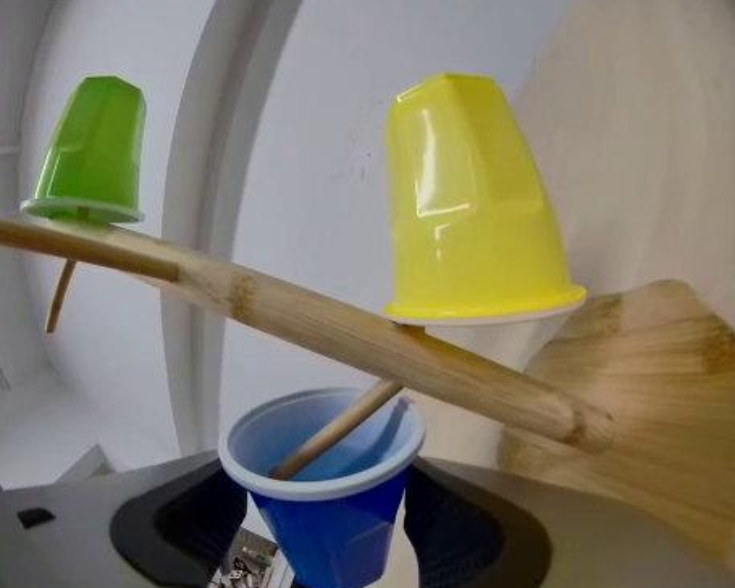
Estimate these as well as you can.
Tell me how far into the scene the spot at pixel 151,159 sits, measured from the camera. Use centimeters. 48.0 cm
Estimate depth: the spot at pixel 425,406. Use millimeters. 340 mm
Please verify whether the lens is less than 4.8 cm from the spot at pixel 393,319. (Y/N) N
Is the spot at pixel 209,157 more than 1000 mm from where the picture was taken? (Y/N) N
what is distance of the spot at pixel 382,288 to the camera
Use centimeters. 69.5 cm
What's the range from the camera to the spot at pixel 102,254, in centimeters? 5.0 cm
